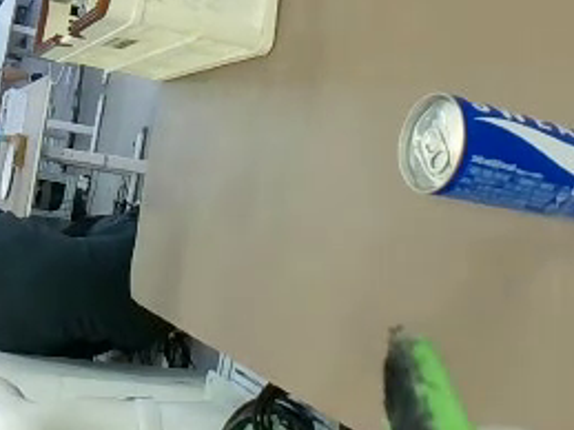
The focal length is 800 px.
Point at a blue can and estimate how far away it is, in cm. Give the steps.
Position in the image: (515, 158)
Edges: (502, 207), (520, 115)
Apparent span = √((520 - 502)² + (207 - 115)²) = 94 px
Real span ≈ 5.0 cm
Distance = focal length · real span / apparent span = 800 · 5.0 / 94 = 42.6 cm
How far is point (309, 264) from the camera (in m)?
0.747
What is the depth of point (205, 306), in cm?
95.0
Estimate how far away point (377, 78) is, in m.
0.689
